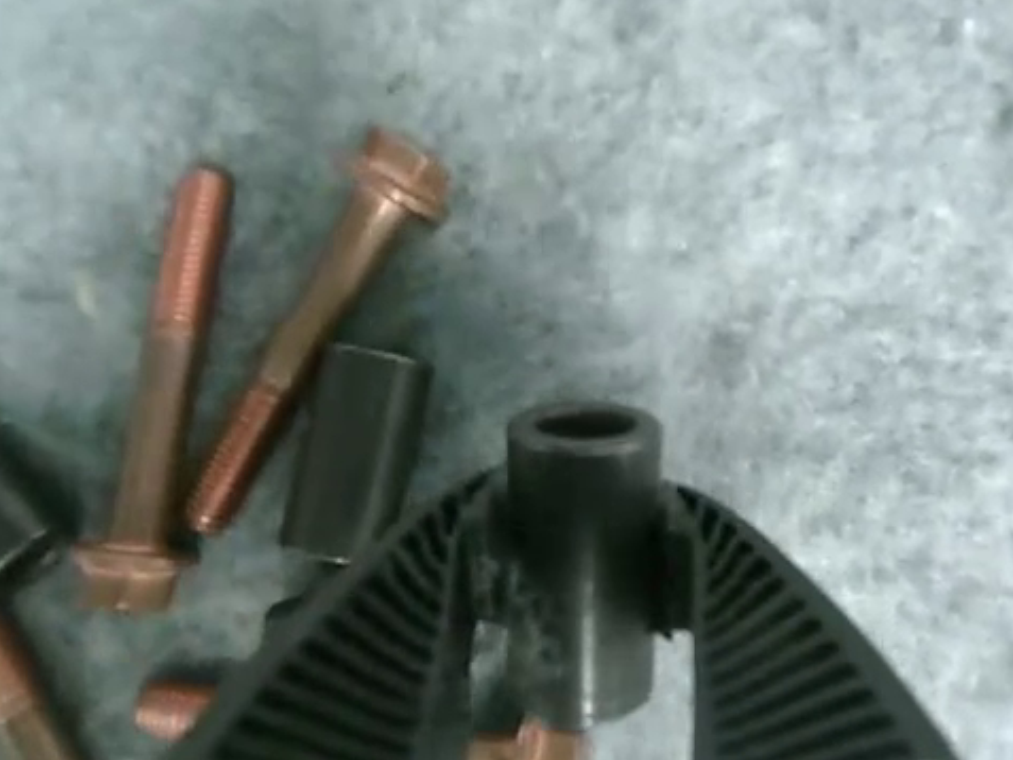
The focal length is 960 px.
| the dark cylindrical metal sleeve at column 582, row 461 measured length | 4 cm. |
| closest to lens, the bolt at column 130, row 567 or the dark cylindrical metal sleeve at column 582, row 461 | The dark cylindrical metal sleeve. |
